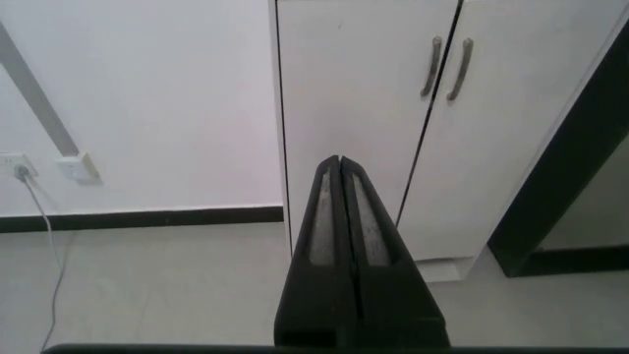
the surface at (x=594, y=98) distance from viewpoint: 0.592 metres
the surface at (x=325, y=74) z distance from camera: 0.429 metres
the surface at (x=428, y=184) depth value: 0.597 metres
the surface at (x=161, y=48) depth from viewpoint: 0.637 metres
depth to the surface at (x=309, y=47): 0.402 metres
